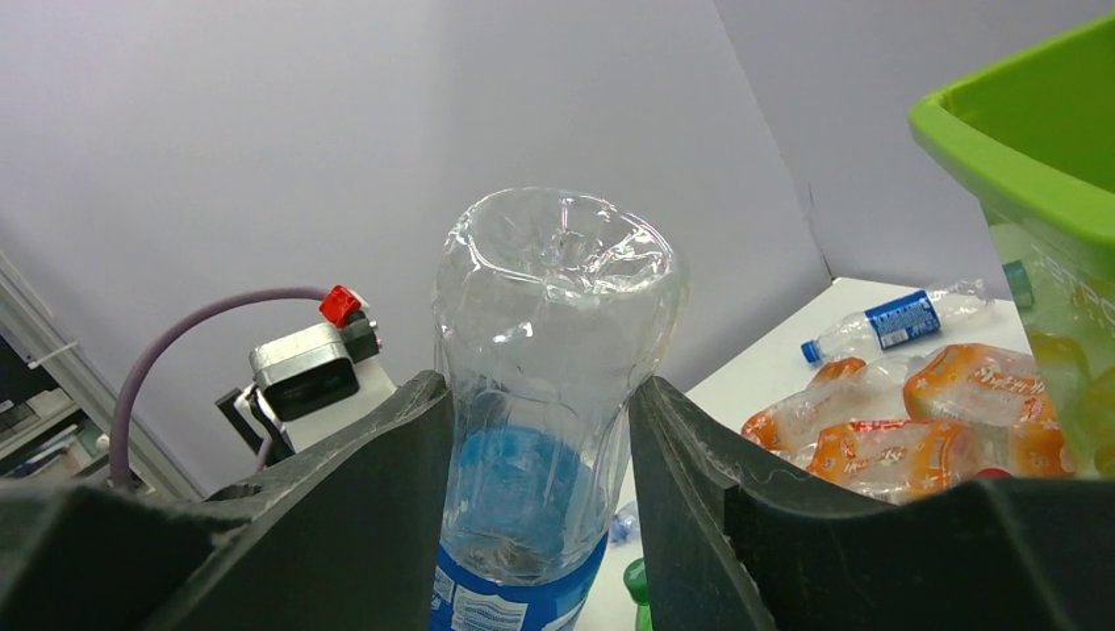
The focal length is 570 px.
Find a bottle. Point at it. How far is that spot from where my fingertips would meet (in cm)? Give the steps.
Where the fingertips would meet: pixel (541, 385), depth ≈ 14.9 cm
Bottle: pixel (942, 305), depth ≈ 74.0 cm
Ahead = object depth − fingertip depth = 74.0 − 14.9 = 59.1 cm
Right of the fingertips ≈ 51.2 cm
Down from the fingertips ≈ -3.0 cm
Distance = √(ahead² + right² + down²) = √(59.1² + 51.2² + (-3.0)²) = 78.3 cm
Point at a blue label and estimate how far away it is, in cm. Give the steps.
Position in the image: (903, 318)
Edges: (896, 299), (910, 339)
Size in pixels = √((910 − 896)² + (339 − 299)²) = 42 px
True size ≈ 5.5 cm
Depth = focal length × true size ÷ size in pixels = 570 × 5.5 ÷ 42 = 74.6 cm
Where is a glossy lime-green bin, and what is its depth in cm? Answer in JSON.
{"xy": [1015, 128], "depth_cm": 36.5}
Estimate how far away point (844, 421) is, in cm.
64.5
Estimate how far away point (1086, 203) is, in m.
0.190
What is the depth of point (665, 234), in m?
0.927
